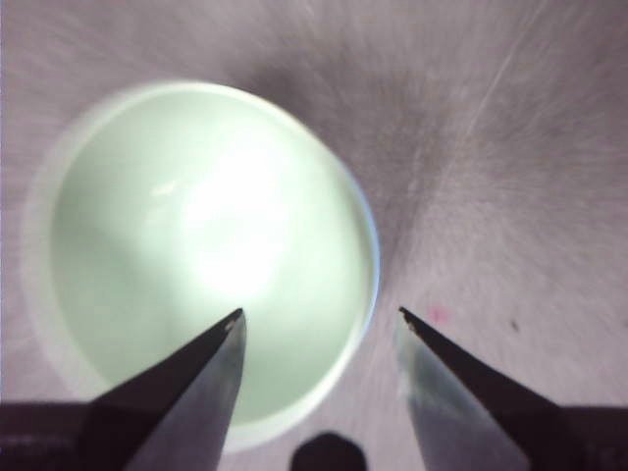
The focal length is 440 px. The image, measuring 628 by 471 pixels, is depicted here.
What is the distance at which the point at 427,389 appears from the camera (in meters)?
0.104

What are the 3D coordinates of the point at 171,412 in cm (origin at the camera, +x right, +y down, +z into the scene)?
(-2.7, 3.2, 7.9)

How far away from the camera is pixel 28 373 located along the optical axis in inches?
11.27

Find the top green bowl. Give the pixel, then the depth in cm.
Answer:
(207, 255), 23.3 cm

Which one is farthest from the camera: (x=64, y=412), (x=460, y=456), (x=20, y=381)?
(x=20, y=381)

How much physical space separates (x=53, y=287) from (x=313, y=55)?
168 mm

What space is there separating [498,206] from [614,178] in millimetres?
53

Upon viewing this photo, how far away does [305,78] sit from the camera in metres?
0.242

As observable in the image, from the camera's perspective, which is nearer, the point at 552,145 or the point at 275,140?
the point at 275,140

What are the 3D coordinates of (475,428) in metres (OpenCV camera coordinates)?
(0.028, 0.036, 0.082)

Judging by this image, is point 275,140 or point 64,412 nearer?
point 64,412

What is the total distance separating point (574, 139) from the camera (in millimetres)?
214

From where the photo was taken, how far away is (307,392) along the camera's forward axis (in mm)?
163

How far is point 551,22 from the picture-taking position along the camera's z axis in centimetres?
21.4

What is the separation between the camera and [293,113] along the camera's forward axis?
0.244 metres

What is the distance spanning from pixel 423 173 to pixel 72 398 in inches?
10.02

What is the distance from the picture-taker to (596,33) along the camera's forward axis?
21.0 centimetres

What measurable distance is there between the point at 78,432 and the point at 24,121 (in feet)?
0.972
